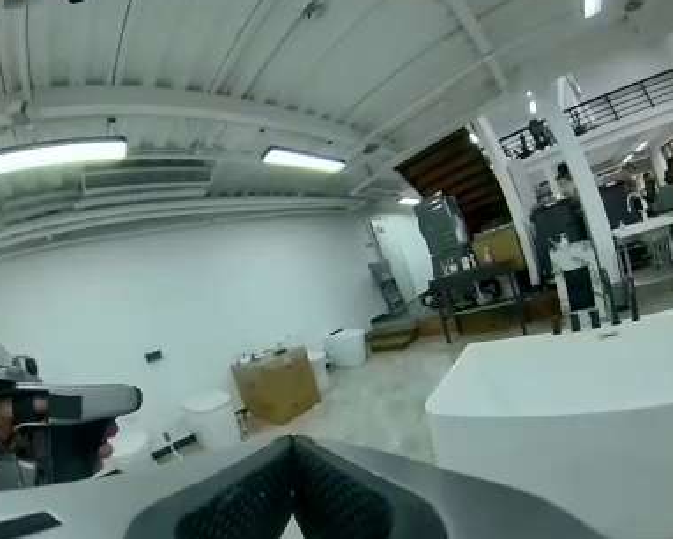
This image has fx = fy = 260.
which one is more distant the spot at column 117, row 254 or the spot at column 393, row 450
Answer in a sentence.

Between the spot at column 117, row 254 and the spot at column 393, row 450, the more distant from the lens is the spot at column 117, row 254.

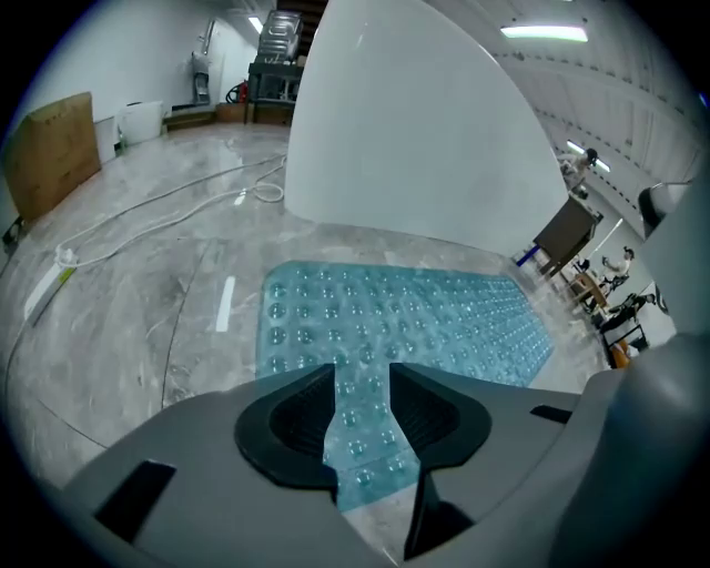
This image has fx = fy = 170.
which one is more distant the spot at column 225, row 181 or the spot at column 459, row 148
Answer in a sentence.

Between the spot at column 225, row 181 and the spot at column 459, row 148, the more distant from the lens is the spot at column 225, row 181.

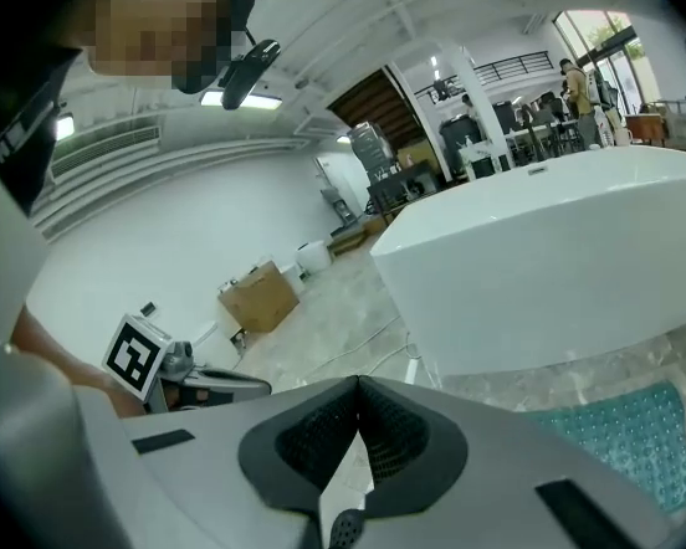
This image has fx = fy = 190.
which one is more distant the spot at column 482, row 133 or the spot at column 254, row 181
Answer in a sentence.

Between the spot at column 482, row 133 and the spot at column 254, row 181, the more distant from the lens is the spot at column 254, row 181.

